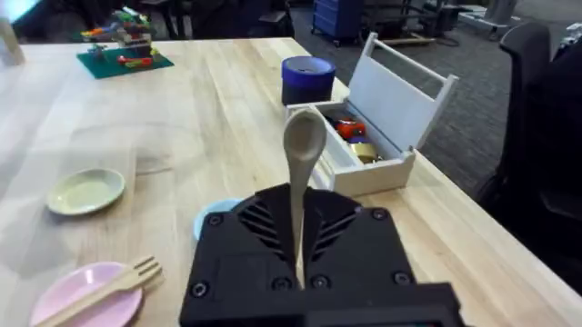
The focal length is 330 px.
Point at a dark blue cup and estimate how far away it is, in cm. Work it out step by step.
Position in the image: (306, 80)
Opposite edges: (282, 80), (334, 79)
Size in the image = sqrt((334 - 282)**2 + (80 - 79)**2) = 52 px
Real size ~ 9.1 cm
Distance from the camera = focal length * real size / size in the image = 330 * 9.1 / 52 = 57.8 cm
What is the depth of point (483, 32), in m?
4.932
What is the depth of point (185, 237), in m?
0.347
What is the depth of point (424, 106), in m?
0.394
